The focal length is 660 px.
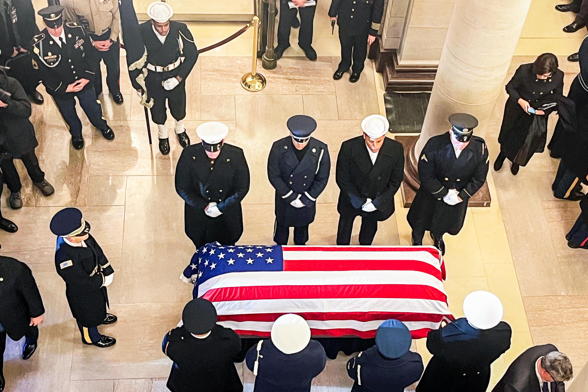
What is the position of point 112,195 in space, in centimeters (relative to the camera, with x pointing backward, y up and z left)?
(-551, 0, 152)

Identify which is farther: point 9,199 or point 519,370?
point 9,199

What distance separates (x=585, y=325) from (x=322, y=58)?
3567mm

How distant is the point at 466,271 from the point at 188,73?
2705 millimetres

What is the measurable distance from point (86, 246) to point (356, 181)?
1.85 meters

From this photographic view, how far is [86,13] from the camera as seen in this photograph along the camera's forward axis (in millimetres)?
5324

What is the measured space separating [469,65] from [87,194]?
323cm

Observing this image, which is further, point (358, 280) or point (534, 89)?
point (534, 89)

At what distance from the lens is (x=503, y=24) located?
174 inches

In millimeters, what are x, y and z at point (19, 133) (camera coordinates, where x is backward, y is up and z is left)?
(-4855, 458, 2025)

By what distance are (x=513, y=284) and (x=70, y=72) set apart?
3.86m

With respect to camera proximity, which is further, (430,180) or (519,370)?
(430,180)

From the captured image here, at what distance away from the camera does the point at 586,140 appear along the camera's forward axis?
523 cm

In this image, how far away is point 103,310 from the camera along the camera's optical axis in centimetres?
434

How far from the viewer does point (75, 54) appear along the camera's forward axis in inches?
201

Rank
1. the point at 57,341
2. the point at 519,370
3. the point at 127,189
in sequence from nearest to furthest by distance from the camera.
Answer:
the point at 519,370, the point at 57,341, the point at 127,189

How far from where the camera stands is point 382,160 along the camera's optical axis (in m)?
4.45

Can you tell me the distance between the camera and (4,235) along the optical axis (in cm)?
520

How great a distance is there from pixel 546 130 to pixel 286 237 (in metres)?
2.28

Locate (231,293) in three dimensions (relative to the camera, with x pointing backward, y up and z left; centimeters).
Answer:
(-402, -60, 38)

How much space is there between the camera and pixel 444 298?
4.18 metres

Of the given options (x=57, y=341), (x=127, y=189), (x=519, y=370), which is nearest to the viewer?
(x=519, y=370)

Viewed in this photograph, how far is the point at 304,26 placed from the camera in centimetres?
655
